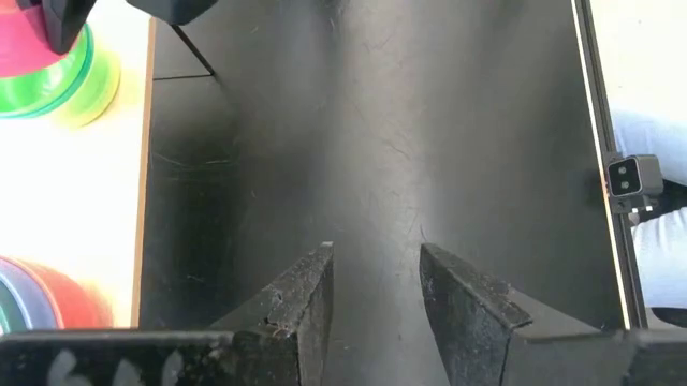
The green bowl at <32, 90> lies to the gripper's left.
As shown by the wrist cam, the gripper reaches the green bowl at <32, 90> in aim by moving up.
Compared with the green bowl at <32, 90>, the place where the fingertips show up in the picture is lower.
